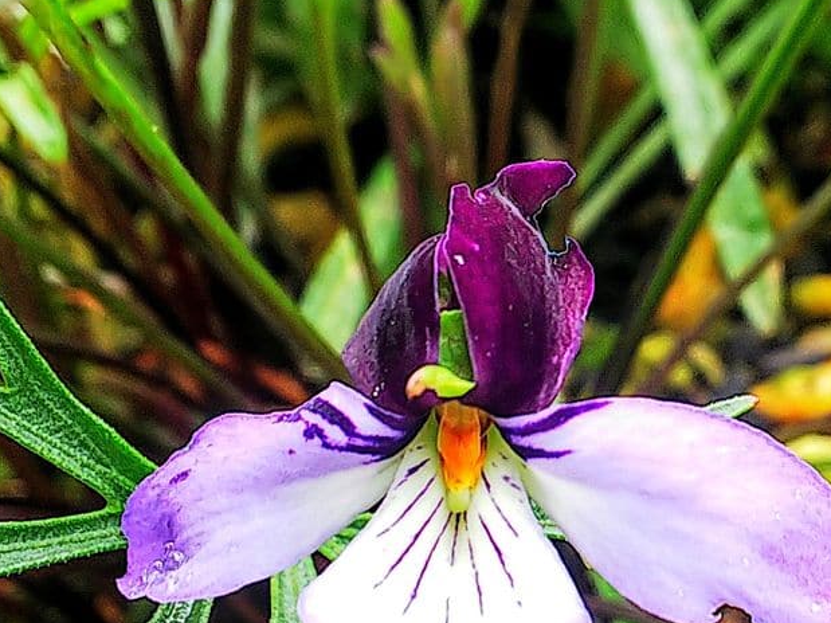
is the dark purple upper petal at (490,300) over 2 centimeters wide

No.

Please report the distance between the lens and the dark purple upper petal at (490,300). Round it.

8 centimeters.

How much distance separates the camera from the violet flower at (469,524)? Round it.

8 centimeters.

